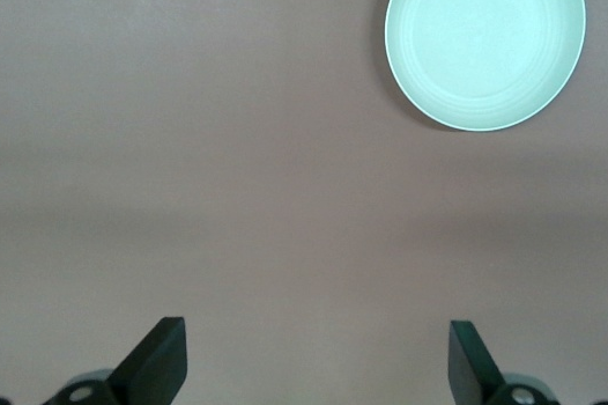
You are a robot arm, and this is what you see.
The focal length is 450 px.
Next target the pale green plate at (484,31): what gripper-frame move gets the fingertips there? I need it in meters.

0.168 to the right, 0.174 up and 0.370 forward

